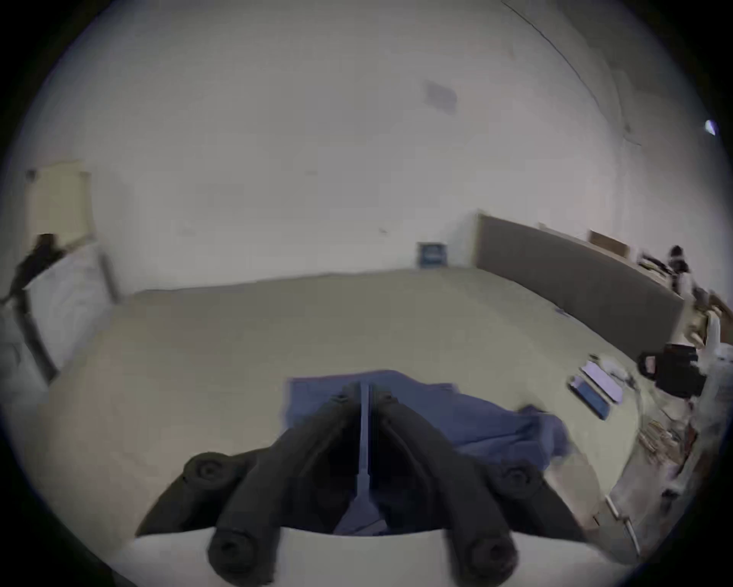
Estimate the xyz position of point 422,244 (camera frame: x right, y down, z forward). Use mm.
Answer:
(308, -278, 1153)

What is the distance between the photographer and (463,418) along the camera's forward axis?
322 millimetres

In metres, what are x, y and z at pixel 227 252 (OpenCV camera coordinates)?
(-0.644, -0.193, 0.856)

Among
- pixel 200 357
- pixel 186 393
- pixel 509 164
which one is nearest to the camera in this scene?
pixel 186 393

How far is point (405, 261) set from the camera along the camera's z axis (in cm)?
116.5

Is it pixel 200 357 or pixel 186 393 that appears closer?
pixel 186 393

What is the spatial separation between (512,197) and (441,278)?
3.025ft

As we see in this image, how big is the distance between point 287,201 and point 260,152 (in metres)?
0.26

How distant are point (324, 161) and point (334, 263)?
0.49 metres

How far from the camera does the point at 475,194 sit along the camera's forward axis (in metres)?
1.12

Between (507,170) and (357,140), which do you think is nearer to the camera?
(357,140)

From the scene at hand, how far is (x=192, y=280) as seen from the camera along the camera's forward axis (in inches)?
33.10

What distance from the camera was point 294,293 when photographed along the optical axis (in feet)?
2.69

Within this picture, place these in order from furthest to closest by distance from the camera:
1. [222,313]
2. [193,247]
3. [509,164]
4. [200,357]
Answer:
1. [509,164]
2. [193,247]
3. [222,313]
4. [200,357]

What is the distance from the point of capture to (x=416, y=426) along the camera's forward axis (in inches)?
2.83

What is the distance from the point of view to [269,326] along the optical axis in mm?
602

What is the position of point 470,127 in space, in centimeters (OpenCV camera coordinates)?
(60.8, -98.2, 93.1)

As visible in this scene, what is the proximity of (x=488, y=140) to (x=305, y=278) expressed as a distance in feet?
4.49

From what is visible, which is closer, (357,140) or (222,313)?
(222,313)

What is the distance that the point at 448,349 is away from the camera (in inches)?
20.87

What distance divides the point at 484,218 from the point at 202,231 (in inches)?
57.27

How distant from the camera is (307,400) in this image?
0.38 m

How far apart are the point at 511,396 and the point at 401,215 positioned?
93.2 cm
